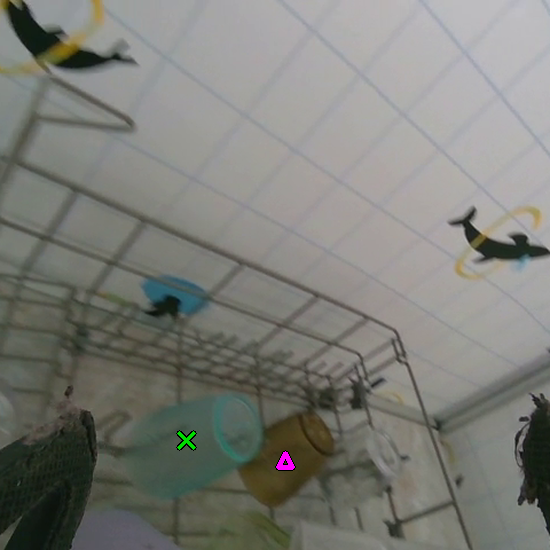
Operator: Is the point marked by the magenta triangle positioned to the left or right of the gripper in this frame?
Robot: left
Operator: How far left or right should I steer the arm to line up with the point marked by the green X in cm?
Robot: left: 9.5
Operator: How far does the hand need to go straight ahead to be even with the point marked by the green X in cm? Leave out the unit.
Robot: 18.3
